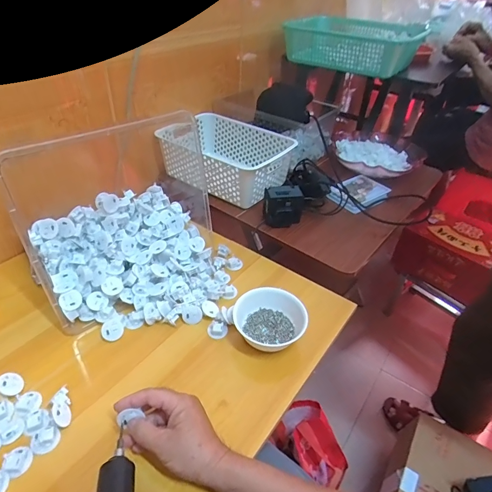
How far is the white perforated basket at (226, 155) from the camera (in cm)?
88.9
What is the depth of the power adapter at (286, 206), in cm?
77.6
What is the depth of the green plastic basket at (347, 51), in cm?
104.6
